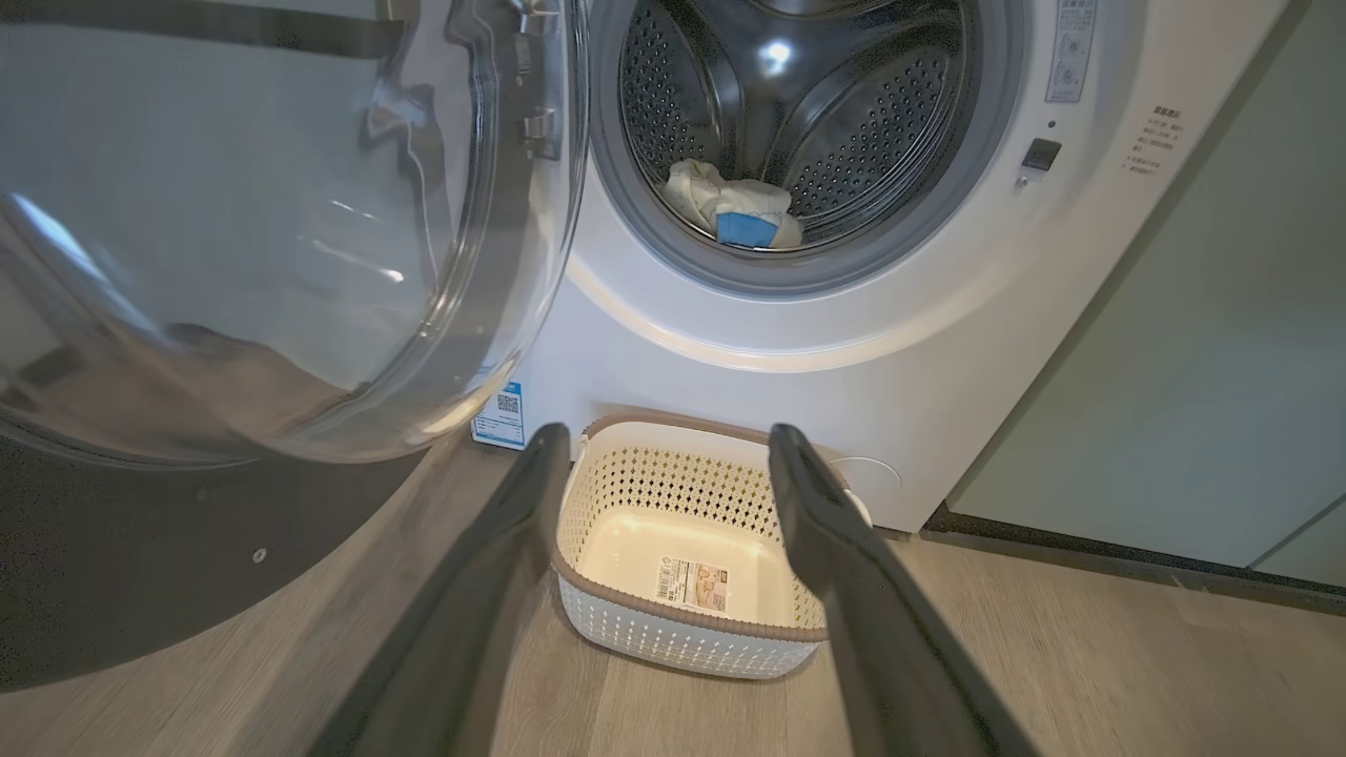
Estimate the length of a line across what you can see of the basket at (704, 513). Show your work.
True size ≈ 24.3 cm
Edges: (675, 666), (721, 426)
Size in pixels = √((721 - 675)² + (666 - 426)²) = 244 px
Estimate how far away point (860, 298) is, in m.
0.48
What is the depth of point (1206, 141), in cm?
34.6
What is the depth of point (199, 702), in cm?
44.9
